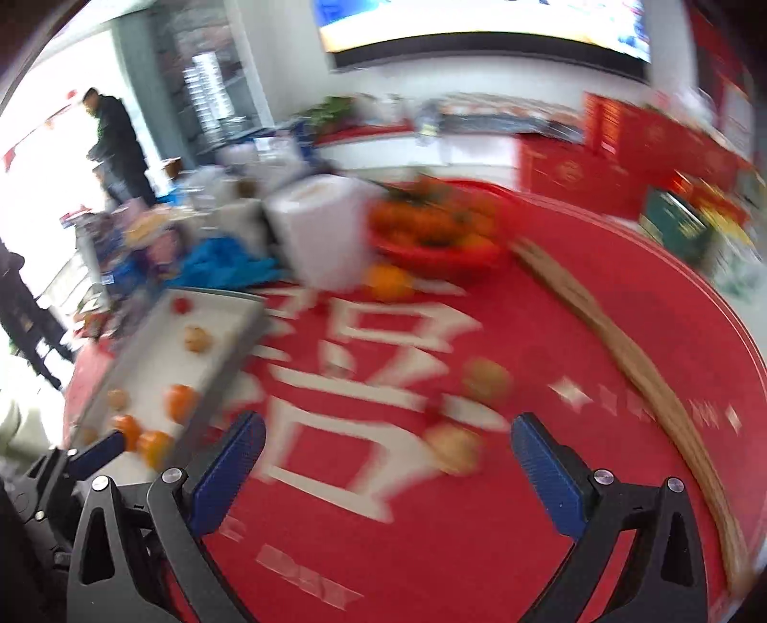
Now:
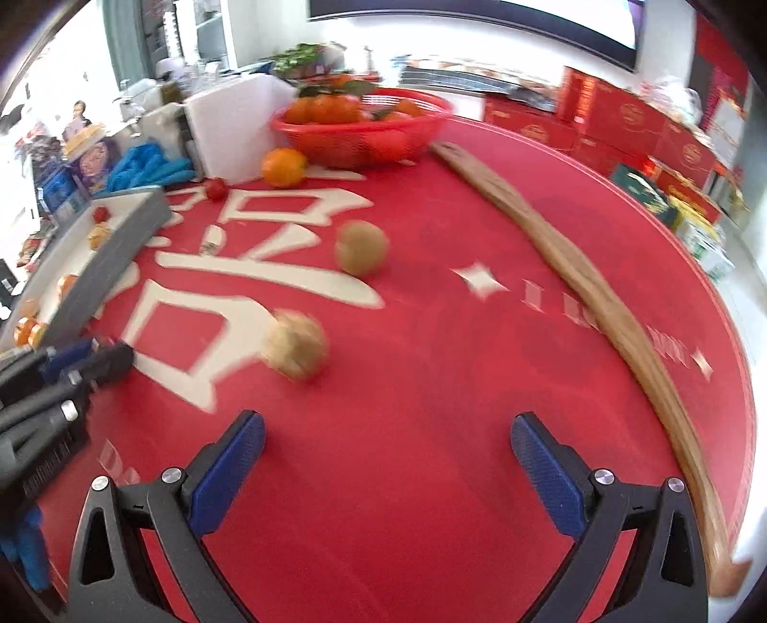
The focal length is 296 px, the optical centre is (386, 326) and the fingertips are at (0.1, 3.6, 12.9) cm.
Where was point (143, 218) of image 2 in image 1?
[252, 330]
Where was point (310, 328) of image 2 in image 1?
[464, 454]
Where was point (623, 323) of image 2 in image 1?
[670, 407]
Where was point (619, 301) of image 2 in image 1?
[669, 391]
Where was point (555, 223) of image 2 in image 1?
[621, 323]
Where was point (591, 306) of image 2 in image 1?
[649, 400]
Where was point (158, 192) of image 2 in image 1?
[261, 304]
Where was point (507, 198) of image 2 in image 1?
[584, 305]
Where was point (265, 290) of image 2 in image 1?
[411, 419]
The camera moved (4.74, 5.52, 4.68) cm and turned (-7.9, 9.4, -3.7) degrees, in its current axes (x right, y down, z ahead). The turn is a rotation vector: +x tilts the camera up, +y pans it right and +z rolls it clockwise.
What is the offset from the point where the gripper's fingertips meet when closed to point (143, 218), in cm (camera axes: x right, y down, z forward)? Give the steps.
Same point in image 1: (252, 330)
Lens distortion: too large to triangulate
Depth by eye ≈ 17.7 cm
Right of the camera ≈ -20.8 cm
Down from the camera ≈ -9.3 cm
From the fingertips = (right, down, depth) − fingertips = (-20.8, -9.3, 17.7) − (0.1, 3.6, 12.9) = (-20.9, -12.9, 4.8) cm
Between the fingers? no
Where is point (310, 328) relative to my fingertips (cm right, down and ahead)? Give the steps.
Same point in image 1: (464, 454)
Lens distortion: too large to triangulate
Depth by eye ≈ 11.6 cm
Right of the camera = (x − centre x) × depth / focal length = (310 − 386) × 11.6 / 296 = -3.0 cm
Down from the camera = (y − centre y) × depth / focal length = (328 − 326) × 11.6 / 296 = 0.1 cm
From the fingertips = (right, down, depth) − fingertips = (-3.0, 0.1, 11.6) − (0.1, 3.6, 12.9) = (-3.1, -3.5, -1.3) cm
Between the fingers? no
